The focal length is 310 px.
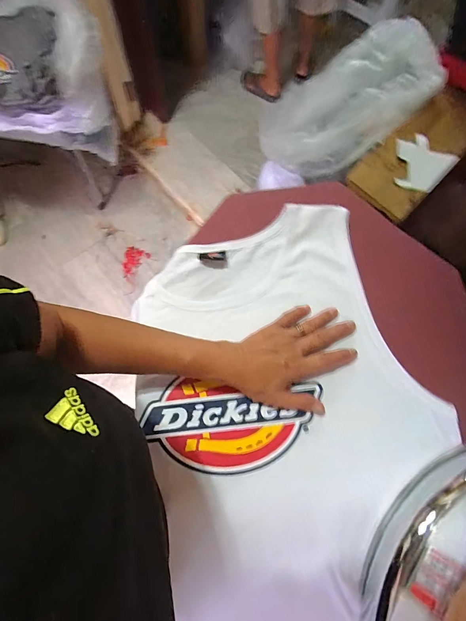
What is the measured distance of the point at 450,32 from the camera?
0.923 metres

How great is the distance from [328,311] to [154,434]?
0.276m

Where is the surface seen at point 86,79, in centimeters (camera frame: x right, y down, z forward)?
(-45.6, -72.1, 97.1)

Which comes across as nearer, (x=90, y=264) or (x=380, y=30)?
(x=380, y=30)

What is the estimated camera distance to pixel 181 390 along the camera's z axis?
0.405 metres

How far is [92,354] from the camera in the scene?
327mm

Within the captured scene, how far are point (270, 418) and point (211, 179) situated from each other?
4.517ft

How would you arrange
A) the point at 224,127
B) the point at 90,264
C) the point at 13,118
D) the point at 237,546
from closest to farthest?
the point at 237,546 → the point at 13,118 → the point at 90,264 → the point at 224,127

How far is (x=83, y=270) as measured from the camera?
1.334 m

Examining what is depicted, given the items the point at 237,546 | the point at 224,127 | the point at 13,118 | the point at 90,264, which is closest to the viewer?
the point at 237,546

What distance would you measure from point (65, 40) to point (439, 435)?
4.451 feet

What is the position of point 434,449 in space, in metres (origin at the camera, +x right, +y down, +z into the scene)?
(0.235, 0.162, 0.362)

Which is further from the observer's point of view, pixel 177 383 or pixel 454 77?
pixel 454 77

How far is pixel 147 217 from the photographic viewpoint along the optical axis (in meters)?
1.443

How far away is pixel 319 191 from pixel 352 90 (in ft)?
2.520

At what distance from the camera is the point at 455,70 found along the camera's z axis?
942mm

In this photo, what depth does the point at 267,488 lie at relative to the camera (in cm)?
36.7

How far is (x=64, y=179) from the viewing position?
1492 millimetres

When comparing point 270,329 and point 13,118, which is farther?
point 13,118

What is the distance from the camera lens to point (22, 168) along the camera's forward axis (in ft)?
4.728

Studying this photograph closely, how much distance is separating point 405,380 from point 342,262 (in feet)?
0.573

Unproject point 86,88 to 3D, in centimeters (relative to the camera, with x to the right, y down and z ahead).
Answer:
(-46.3, -70.1, 98.1)

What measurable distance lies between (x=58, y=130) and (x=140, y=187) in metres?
0.491
